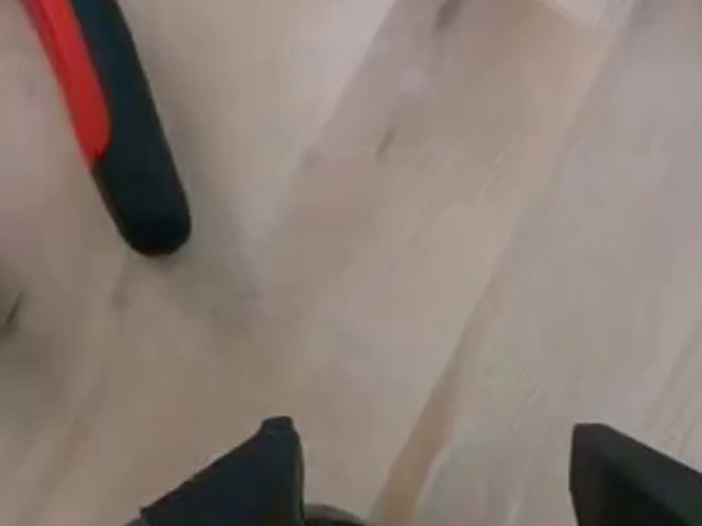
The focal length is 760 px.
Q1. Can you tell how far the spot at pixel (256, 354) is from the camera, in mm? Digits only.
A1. 139

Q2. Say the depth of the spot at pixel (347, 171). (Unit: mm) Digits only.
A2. 147

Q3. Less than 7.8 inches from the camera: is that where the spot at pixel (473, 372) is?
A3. Yes.

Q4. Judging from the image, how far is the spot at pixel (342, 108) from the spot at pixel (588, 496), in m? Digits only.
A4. 0.086

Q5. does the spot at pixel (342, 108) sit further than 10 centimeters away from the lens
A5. Yes.

